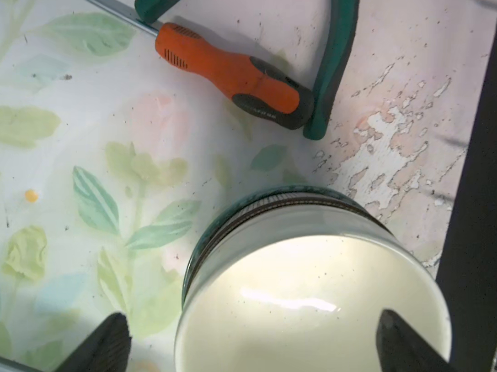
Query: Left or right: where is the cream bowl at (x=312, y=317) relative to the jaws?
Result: right
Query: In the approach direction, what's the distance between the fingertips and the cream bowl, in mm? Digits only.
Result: 50
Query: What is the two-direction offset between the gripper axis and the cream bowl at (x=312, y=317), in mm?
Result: right by 36 / down by 66
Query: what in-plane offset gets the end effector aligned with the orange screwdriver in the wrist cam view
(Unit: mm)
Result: left by 6 / up by 42
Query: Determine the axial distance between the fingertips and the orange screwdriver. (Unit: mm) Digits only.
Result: 116
